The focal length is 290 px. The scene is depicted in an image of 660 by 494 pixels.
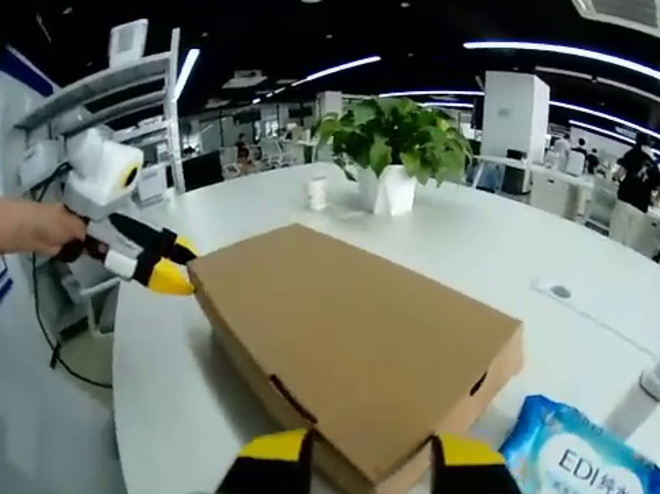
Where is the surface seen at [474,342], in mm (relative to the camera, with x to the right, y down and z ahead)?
(80, 51, 138)

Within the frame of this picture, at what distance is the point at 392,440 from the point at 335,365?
0.050m

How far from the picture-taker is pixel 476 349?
0.437 ft

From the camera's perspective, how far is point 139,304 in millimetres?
405

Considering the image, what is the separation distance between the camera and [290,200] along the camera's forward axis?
89.7 centimetres

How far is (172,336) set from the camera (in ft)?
1.060

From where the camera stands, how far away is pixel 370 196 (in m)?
0.706

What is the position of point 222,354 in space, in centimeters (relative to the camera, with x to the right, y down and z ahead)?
(-12.4, 11.4, 29.0)

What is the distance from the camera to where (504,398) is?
7.85 inches

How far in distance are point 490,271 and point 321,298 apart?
13.94 inches

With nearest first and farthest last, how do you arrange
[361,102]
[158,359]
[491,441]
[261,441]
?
[261,441] < [491,441] < [158,359] < [361,102]

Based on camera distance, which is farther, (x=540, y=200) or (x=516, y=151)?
(x=516, y=151)

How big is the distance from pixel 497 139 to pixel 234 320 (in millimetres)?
5914

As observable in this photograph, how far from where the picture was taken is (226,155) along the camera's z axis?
17.775ft

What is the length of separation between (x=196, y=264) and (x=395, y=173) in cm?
50.4

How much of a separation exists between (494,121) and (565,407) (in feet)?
19.441

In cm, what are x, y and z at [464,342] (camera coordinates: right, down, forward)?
(7.4, 5.1, 13.9)

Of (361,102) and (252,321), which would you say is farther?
(361,102)

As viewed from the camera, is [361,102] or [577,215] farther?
[577,215]

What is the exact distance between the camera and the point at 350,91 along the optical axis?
6414mm

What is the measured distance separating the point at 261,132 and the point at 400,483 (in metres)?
7.282

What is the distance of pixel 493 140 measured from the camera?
4.690 m

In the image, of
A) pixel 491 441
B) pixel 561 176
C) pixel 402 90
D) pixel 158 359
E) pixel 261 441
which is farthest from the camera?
pixel 402 90
